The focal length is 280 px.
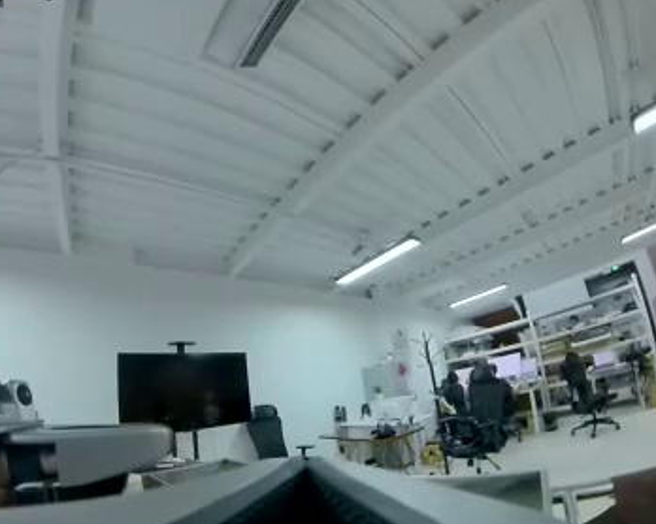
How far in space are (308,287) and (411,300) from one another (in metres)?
1.999

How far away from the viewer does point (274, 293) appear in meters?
3.519

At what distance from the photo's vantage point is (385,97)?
5.837 ft

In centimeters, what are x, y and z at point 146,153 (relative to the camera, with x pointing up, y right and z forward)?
(83.7, -131.2, 184.5)

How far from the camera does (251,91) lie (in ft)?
5.362

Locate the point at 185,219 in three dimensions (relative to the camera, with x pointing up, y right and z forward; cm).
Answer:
(44.5, -138.0, 261.4)

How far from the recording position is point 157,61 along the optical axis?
1307 millimetres

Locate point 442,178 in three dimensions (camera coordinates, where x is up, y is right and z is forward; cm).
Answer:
(81.5, 108.2, 263.8)

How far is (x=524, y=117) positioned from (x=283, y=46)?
1.901m

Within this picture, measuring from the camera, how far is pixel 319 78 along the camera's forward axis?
1.638 metres

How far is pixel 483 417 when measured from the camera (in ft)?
7.416

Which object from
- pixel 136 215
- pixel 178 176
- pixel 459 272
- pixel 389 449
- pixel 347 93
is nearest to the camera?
pixel 347 93

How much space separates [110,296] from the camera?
2458 mm

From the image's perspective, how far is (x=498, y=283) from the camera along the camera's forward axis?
4.542 metres

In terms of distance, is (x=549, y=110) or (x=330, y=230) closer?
(x=549, y=110)

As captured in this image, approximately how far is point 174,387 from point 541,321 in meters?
5.109

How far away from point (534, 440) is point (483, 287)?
8.498 feet

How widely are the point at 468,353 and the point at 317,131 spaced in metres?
4.086

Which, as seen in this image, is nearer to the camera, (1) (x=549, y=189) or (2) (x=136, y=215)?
(2) (x=136, y=215)

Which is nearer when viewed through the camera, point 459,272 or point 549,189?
point 549,189

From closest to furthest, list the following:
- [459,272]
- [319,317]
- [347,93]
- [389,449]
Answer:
[347,93] → [389,449] → [319,317] → [459,272]

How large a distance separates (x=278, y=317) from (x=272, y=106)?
237.9cm

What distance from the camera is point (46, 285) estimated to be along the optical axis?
6.956 ft
